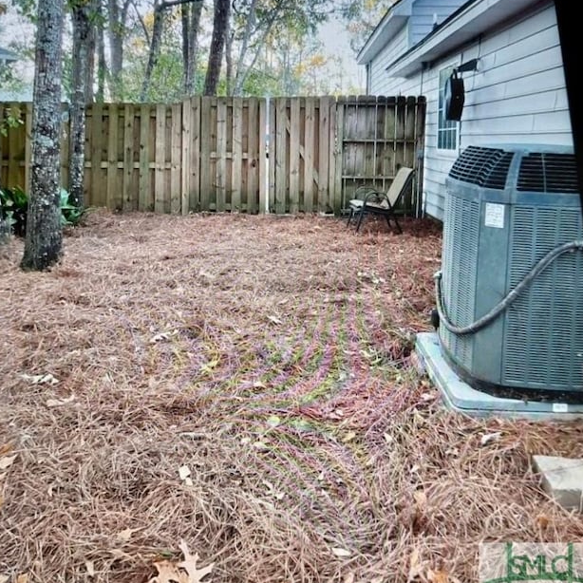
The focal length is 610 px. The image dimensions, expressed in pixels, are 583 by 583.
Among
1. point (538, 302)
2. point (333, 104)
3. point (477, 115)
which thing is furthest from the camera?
point (333, 104)

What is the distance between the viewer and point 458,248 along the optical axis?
2.81 metres

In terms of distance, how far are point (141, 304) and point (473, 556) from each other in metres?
3.03

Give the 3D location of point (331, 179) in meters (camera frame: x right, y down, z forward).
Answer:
(0.61, -1.69, 9.26)

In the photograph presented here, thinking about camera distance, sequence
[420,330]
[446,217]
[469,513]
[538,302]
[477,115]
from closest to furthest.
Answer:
[469,513], [538,302], [446,217], [420,330], [477,115]

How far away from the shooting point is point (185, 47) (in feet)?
51.6

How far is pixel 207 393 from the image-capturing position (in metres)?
2.95

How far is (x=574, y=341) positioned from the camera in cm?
246

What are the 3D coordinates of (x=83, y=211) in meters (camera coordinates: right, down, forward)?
(-2.88, -1.11, 8.47)

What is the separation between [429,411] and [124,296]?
256cm

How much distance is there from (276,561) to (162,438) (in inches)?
33.9

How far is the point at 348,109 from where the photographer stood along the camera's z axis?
9.11m

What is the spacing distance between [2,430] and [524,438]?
6.92 feet

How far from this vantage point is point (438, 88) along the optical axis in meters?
8.73

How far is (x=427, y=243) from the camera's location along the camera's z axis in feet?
23.0

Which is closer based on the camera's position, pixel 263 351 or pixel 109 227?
pixel 263 351

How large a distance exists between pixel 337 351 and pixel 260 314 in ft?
2.63

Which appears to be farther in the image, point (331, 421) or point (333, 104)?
point (333, 104)

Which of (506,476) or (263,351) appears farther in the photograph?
(263,351)

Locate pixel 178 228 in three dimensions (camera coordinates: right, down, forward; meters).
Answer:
(-1.46, -0.81, 7.88)

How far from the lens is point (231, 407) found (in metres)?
2.82

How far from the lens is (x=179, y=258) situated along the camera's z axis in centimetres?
585

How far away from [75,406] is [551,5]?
178 inches
